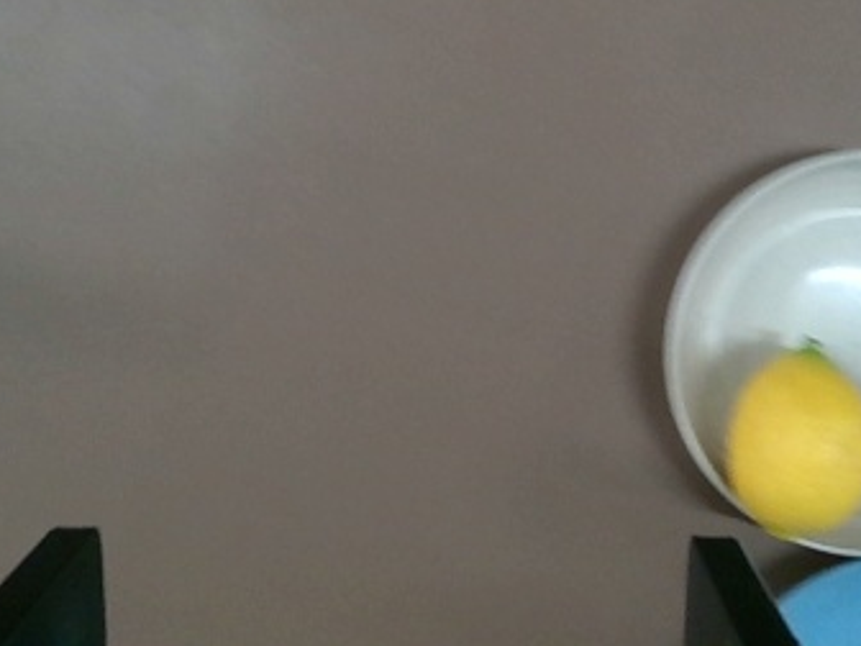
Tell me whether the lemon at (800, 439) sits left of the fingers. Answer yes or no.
No
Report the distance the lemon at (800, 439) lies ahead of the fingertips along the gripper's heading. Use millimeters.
279 mm
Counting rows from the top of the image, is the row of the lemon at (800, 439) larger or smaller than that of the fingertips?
Smaller
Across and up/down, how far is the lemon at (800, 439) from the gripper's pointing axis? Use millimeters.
164 mm right, 67 mm down
